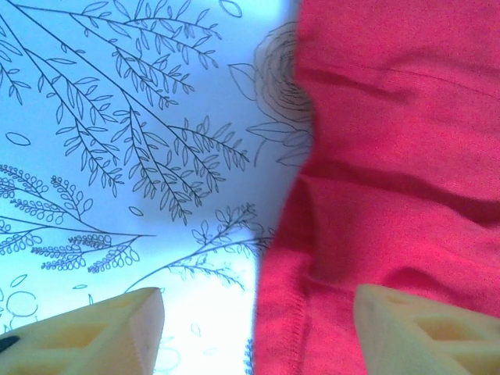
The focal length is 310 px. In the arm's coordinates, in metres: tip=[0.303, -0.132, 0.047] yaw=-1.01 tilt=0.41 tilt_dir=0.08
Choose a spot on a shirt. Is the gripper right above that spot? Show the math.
Shirt: at (391, 155)
Where the gripper would land: (242, 264)
Offset right in the picture ≈ 0.061 m
Offset up in the picture ≈ 0.043 m
Picture right, in the arm's axes = (cos(yaw), sin(yaw)) = (cos(-1.01), sin(-1.01)) = (0.532, -0.847)
Picture up, in the arm's axes = (-sin(yaw), cos(yaw)) = (0.847, 0.532)
Move = offset right × picture right + offset up × picture up = 0.061 × (0.532, -0.847) + 0.043 × (0.847, 0.532) = (0.069, -0.029) m
Target = tip + move = (0.303, -0.132) + (0.069, -0.029) = (0.372, -0.161) m
Distance to move = √(0.069² + (-0.029)²) = 0.075 m
Lined up (within 0.02 m)? 0.075 ≥ 0.02, so no
